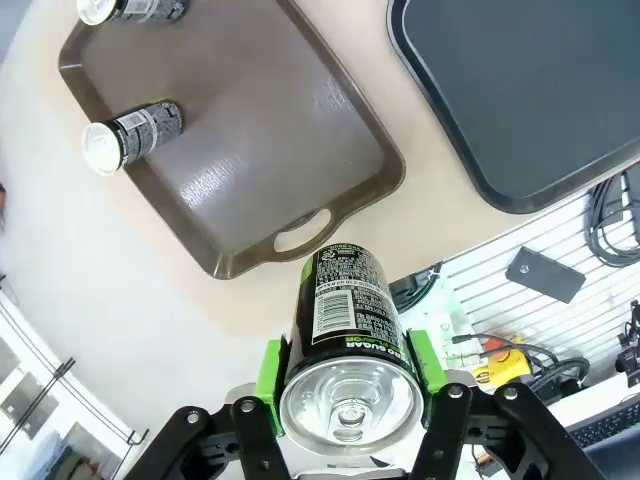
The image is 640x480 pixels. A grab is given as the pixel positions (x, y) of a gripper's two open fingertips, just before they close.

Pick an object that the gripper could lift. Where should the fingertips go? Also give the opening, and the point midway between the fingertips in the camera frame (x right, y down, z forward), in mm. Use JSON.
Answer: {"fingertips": [[108, 106], [134, 172]], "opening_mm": 73, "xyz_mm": [-194, -103, 308]}

